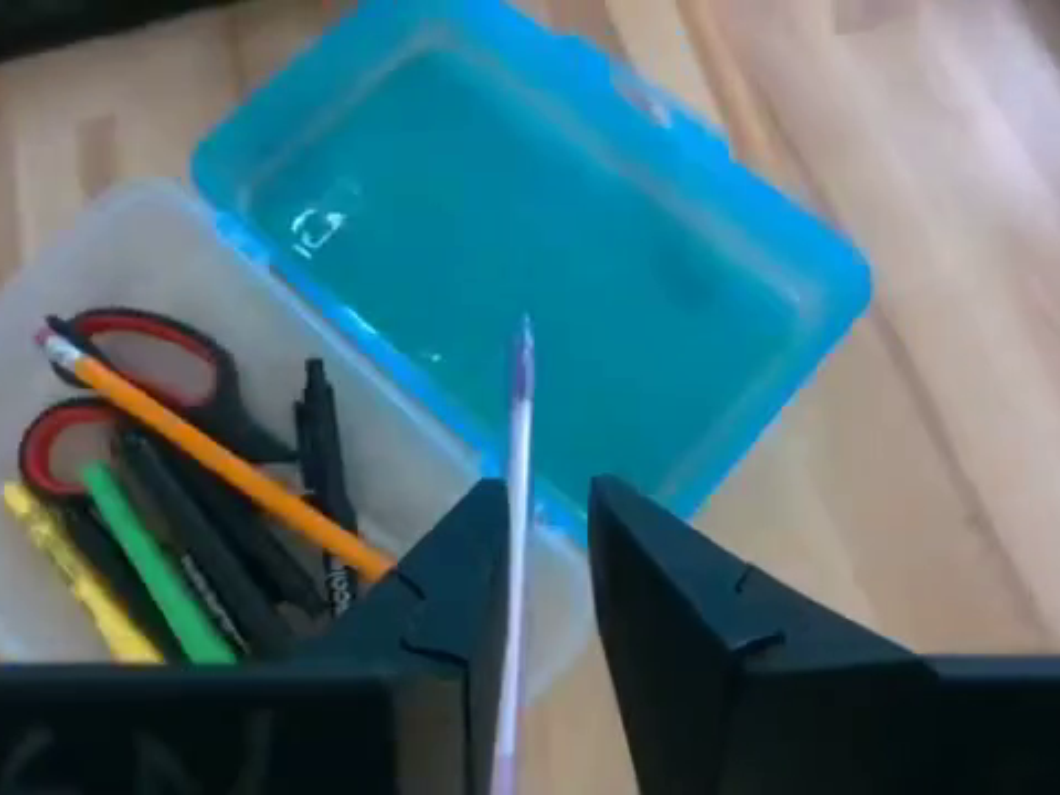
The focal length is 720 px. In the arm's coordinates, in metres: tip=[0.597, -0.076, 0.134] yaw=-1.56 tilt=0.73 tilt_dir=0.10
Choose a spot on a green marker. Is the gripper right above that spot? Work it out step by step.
Green marker: pixel (146, 562)
Where the gripper would land: (561, 599)
Error right in the image ≈ -0.132 m
Error up in the image ≈ 0.011 m
Image right, in the arm's axes = (cos(yaw), sin(yaw)) = (cos(-1.56), sin(-1.56)) = (0.011, -1.000)
Image up, in the arm's axes = (-sin(yaw), cos(yaw)) = (1.000, 0.011)
Move = error right × image right + error up × image up = -0.132 × (0.011, -1.000) + 0.011 × (1.000, 0.011) = (0.010, 0.132) m
Goal = tip + move = (0.597, -0.076) + (0.010, 0.132) = (0.607, 0.056) m
Distance to move = √(0.010² + 0.132²) = 0.132 m
Lined up (within 0.02 m)? 0.132 ≥ 0.02, so no
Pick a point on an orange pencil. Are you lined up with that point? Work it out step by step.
Orange pencil: pixel (213, 460)
Where the gripper would land: (561, 599)
Error right in the image ≈ -0.112 m
Error up in the image ≈ 0.042 m
Image right, in the arm's axes = (cos(yaw), sin(yaw)) = (cos(-1.56), sin(-1.56)) = (0.011, -1.000)
Image up, in the arm's axes = (-sin(yaw), cos(yaw)) = (1.000, 0.011)
Move = error right × image right + error up × image up = -0.112 × (0.011, -1.000) + 0.042 × (1.000, 0.011) = (0.041, 0.112) m
Goal = tip + move = (0.597, -0.076) + (0.041, 0.112) = (0.638, 0.036) m
Distance to move = √(0.041² + 0.112²) = 0.119 m
Lined up (within 0.02 m)? 0.119 ≥ 0.02, so no
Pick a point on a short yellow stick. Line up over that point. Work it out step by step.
Short yellow stick: pixel (71, 579)
Where the gripper would land: (561, 599)
Error right in the image ≈ -0.159 m
Error up in the image ≈ 0.006 m
Image right, in the arm's axes = (cos(yaw), sin(yaw)) = (cos(-1.56), sin(-1.56)) = (0.011, -1.000)
Image up, in the arm's axes = (-sin(yaw), cos(yaw)) = (1.000, 0.011)
Move = error right × image right + error up × image up = -0.159 × (0.011, -1.000) + 0.006 × (1.000, 0.011) = (0.004, 0.159) m
Goal = tip + move = (0.597, -0.076) + (0.004, 0.159) = (0.601, 0.083) m
Distance to move = √(0.004² + 0.159²) = 0.159 m
Lined up before the move (within 0.02 m)? 0.159 ≥ 0.02, so no
